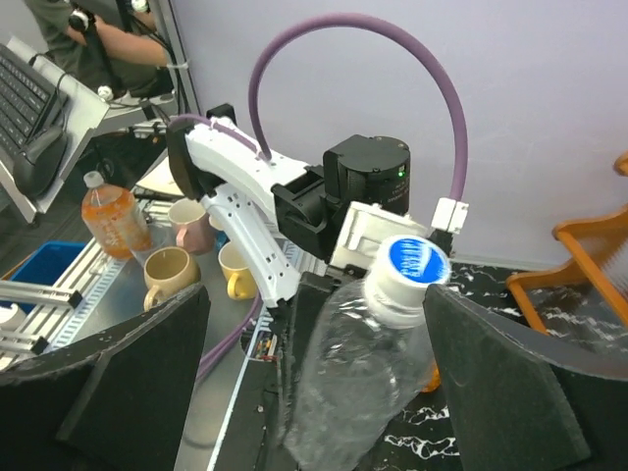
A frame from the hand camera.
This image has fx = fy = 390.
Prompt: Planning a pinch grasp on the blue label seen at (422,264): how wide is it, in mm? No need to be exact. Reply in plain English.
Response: Looks like 25 mm.

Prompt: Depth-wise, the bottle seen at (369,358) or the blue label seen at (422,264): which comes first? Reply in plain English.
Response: the blue label

